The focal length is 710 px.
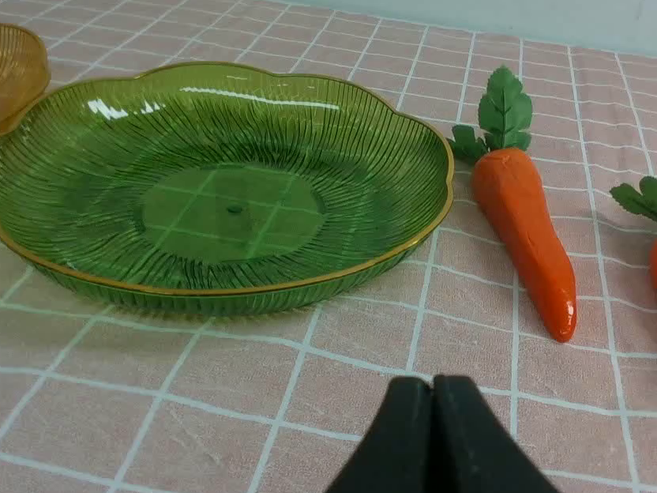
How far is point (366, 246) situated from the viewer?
405mm

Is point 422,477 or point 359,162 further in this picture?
point 359,162

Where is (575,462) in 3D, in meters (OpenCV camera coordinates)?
(0.101, 0.089, 0.285)

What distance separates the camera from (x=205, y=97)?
1.621ft

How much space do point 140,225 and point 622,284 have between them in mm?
271

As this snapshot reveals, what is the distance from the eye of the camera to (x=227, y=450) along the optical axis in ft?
0.950

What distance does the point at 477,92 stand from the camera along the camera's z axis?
0.607m

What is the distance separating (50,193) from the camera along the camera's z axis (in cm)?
41.9

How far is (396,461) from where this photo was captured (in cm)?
8.7

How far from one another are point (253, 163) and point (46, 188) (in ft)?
0.402

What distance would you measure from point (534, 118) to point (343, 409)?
353mm

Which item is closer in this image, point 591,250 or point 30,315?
point 30,315

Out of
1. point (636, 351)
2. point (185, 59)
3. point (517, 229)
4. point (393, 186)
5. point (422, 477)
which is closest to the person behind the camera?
point (422, 477)

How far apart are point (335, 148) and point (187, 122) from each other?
0.323ft

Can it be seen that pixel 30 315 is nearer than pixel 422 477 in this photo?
No

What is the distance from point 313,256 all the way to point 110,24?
40.1cm

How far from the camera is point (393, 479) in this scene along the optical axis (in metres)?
0.083

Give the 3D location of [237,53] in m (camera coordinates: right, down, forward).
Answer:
(-0.080, -0.170, 0.646)

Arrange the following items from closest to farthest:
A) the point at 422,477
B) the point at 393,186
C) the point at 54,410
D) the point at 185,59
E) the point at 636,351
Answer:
1. the point at 422,477
2. the point at 54,410
3. the point at 636,351
4. the point at 393,186
5. the point at 185,59

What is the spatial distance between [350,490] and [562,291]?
0.295 meters

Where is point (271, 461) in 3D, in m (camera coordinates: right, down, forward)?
(-0.022, 0.084, 0.285)

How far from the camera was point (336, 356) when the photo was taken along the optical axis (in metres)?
0.331

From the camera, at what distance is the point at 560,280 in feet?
1.173
